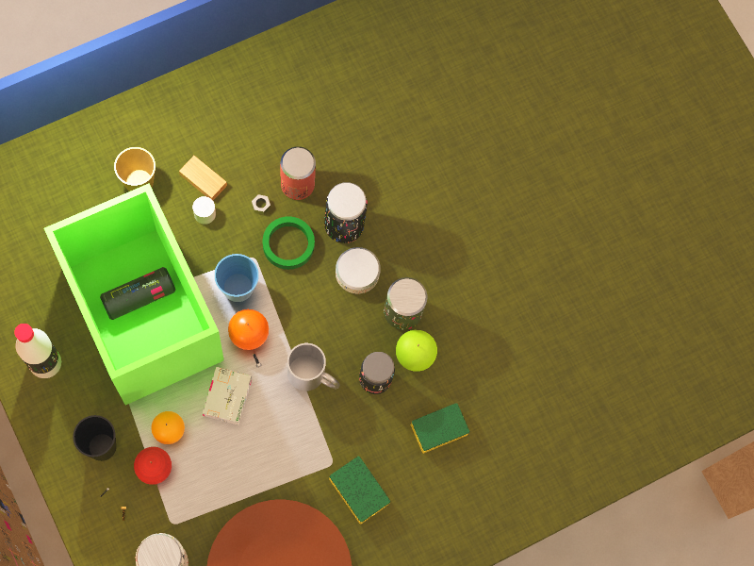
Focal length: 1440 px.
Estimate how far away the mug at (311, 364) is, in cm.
262.4
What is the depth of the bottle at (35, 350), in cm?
248.7
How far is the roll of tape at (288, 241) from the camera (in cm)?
285.3
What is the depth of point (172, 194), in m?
2.787
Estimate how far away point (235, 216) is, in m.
2.782
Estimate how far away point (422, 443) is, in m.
2.648
